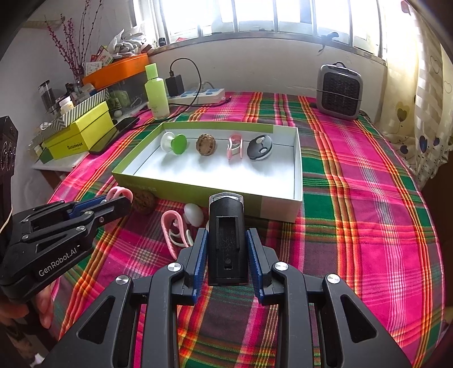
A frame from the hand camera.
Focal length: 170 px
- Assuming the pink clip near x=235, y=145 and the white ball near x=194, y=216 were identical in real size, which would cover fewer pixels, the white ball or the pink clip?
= the pink clip
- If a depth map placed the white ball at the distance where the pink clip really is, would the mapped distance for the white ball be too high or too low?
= too high
